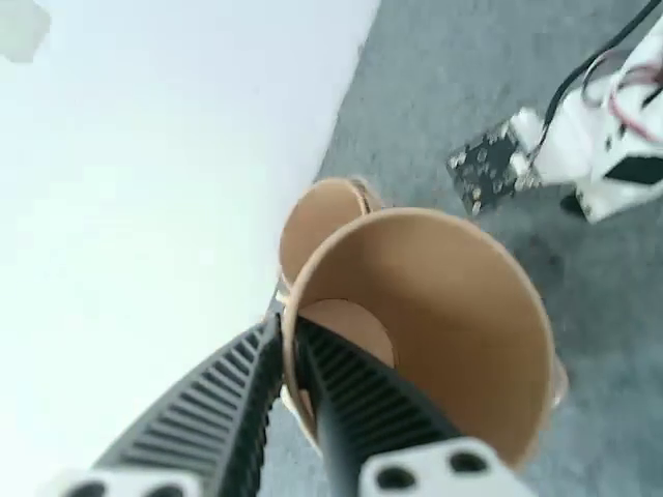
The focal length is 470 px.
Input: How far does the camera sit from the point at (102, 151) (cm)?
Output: 47.0cm or so.
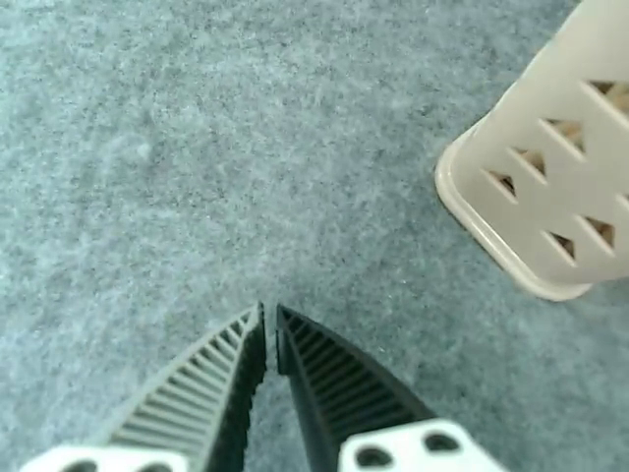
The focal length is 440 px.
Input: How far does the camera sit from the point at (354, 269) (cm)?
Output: 18.2cm or so.
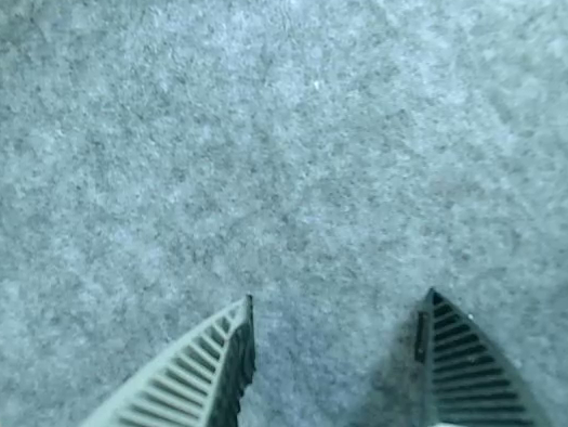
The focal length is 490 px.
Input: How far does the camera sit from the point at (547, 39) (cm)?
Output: 13.3cm or so.
